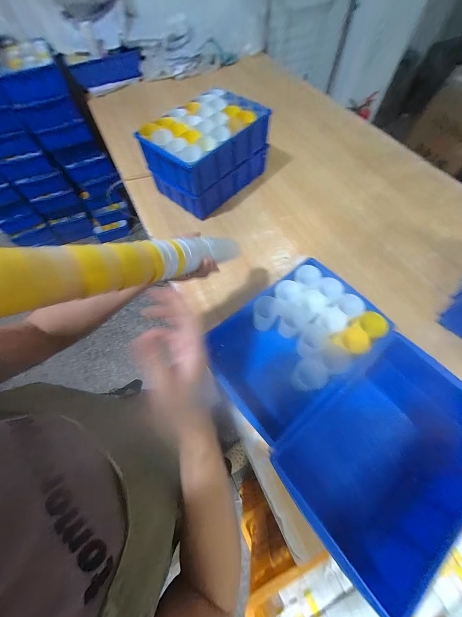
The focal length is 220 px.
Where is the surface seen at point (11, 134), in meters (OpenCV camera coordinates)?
(-1.054, -0.838, 1.043)

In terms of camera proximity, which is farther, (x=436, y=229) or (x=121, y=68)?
(x=121, y=68)

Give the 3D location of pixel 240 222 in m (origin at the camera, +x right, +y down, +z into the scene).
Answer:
(0.033, -0.310, 0.782)

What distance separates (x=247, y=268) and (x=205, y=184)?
294mm

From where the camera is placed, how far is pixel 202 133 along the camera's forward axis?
2.193 feet

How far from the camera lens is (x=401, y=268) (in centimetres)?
68.1

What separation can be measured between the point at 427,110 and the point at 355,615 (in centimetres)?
277.2

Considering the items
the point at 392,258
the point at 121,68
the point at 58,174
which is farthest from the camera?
the point at 58,174

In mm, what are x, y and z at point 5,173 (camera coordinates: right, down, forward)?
(-1200, -721, 1155)

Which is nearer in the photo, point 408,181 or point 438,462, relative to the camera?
point 438,462

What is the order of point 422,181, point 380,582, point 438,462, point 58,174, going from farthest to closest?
1. point 58,174
2. point 422,181
3. point 438,462
4. point 380,582

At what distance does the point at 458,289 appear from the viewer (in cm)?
62.8

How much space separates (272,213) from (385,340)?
1.838 ft

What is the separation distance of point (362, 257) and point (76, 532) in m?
0.843

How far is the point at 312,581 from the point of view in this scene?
18.51 inches

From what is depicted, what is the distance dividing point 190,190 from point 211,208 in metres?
0.106

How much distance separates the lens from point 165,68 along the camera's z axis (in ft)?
3.892

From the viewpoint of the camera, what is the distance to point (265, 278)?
2.308 ft

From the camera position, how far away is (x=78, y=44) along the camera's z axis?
102.8 centimetres

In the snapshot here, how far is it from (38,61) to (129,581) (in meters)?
1.600

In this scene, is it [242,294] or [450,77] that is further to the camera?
[450,77]

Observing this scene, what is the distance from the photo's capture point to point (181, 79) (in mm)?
1224

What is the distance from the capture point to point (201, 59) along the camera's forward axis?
1164 mm
